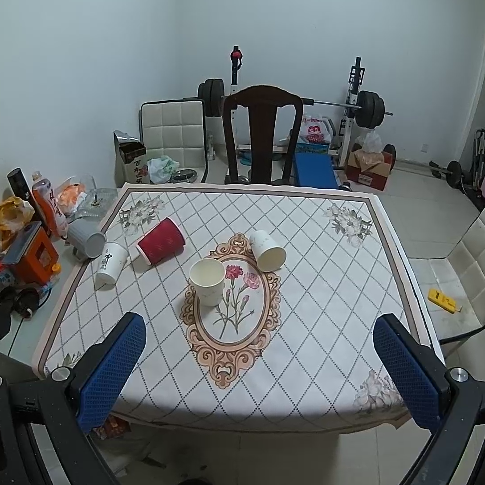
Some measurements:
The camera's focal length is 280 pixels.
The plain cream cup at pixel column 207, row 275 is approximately 7.2 cm in width.
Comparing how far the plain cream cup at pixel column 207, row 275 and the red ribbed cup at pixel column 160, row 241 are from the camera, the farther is the red ribbed cup.
